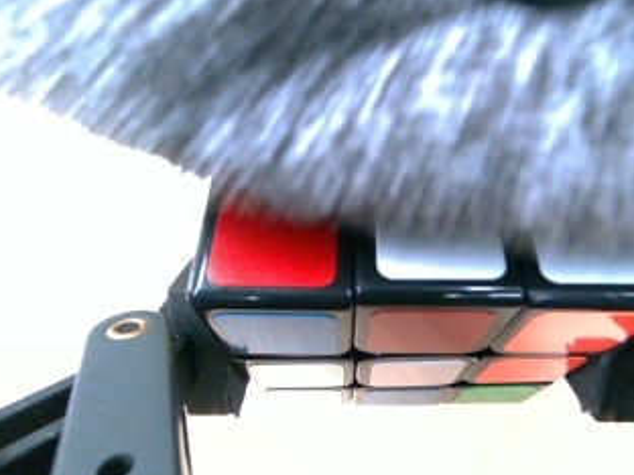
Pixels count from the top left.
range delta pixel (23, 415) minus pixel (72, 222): -20.5cm
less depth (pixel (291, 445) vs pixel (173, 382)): Pixel (173, 382)
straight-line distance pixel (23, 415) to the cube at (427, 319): 6.3cm
